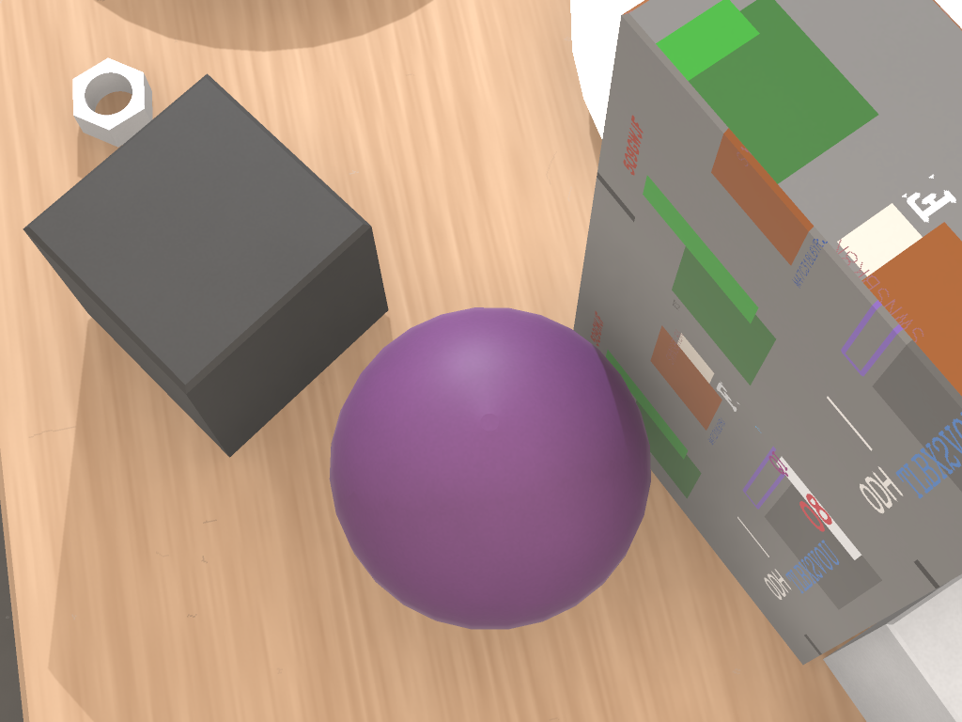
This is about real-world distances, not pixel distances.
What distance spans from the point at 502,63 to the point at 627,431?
139 mm

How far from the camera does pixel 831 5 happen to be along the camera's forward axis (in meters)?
0.211

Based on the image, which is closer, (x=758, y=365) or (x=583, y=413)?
(x=758, y=365)

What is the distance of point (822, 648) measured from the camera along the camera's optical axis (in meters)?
0.318

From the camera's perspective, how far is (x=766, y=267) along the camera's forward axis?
8.69 inches

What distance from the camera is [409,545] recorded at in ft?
0.961

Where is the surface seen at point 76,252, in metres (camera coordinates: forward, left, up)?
(0.318, 0.091, 0.024)

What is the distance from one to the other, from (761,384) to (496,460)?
5.9 centimetres

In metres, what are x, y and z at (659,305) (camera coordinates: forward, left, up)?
(0.276, -0.035, 0.011)

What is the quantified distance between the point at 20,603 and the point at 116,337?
0.228ft

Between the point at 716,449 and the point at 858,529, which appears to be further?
the point at 716,449

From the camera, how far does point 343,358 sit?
14.52 inches

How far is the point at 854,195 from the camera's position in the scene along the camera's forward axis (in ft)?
0.660

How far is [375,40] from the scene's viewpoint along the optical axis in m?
0.399

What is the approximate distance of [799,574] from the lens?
30.1 centimetres

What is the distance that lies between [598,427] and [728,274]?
6.8 cm

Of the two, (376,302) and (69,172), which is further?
(69,172)
